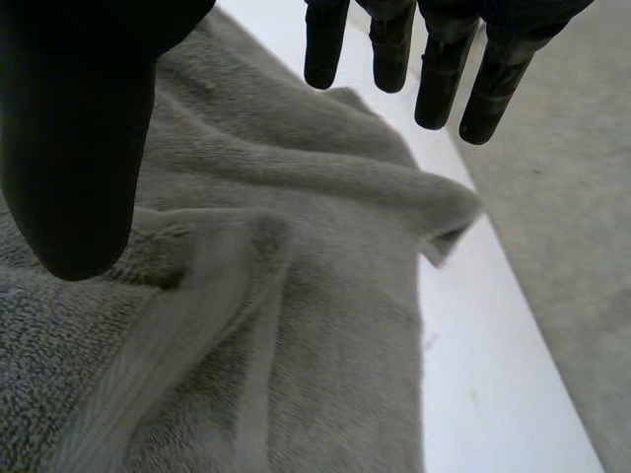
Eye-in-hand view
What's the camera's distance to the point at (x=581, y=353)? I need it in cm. 51.3 cm
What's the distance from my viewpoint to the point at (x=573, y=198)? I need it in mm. 573 mm
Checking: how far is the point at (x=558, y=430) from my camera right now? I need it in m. 0.436 m
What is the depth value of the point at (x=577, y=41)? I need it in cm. 63.4 cm
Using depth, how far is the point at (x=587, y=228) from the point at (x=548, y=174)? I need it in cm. 10.7 cm
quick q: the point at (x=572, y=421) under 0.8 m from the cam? yes
